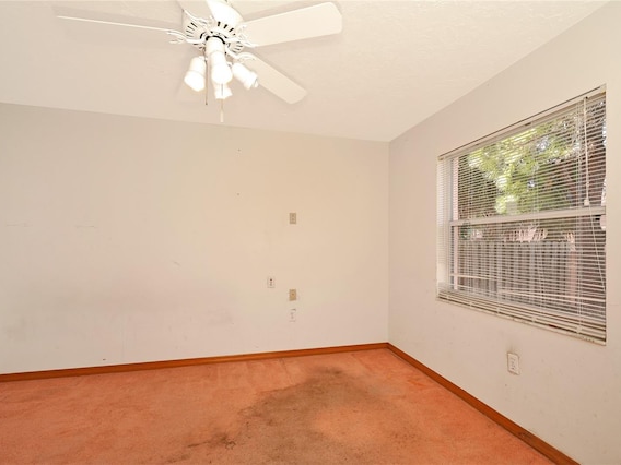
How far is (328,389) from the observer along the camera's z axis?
2611mm

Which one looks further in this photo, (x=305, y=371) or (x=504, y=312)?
(x=305, y=371)

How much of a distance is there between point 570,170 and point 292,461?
228cm

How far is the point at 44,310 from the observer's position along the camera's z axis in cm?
288

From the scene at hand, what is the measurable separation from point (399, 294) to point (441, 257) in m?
0.81

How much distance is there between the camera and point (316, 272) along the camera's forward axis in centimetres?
347

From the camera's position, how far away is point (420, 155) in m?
3.04

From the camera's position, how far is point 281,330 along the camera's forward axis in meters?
3.37

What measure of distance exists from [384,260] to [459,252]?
1.13 m

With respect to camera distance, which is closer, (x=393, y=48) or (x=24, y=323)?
(x=393, y=48)

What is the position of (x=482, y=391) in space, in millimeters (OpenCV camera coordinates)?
(1272, 1171, 2217)

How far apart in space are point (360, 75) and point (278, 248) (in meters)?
1.89

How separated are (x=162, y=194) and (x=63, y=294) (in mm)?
1247

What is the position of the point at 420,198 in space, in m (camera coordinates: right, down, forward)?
(1.10, -0.34, 3.02)

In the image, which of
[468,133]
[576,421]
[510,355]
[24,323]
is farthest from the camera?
[24,323]

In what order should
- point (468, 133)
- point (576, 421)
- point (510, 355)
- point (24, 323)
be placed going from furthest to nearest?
1. point (24, 323)
2. point (468, 133)
3. point (510, 355)
4. point (576, 421)

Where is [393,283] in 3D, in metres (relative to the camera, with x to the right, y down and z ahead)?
(0.97, 0.59, 3.54)

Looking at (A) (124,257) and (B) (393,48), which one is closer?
(B) (393,48)

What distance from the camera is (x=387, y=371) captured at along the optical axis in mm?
2954

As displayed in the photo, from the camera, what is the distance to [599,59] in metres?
1.51

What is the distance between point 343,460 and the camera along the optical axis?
176cm

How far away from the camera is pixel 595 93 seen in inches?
60.5

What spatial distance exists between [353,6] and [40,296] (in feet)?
11.3
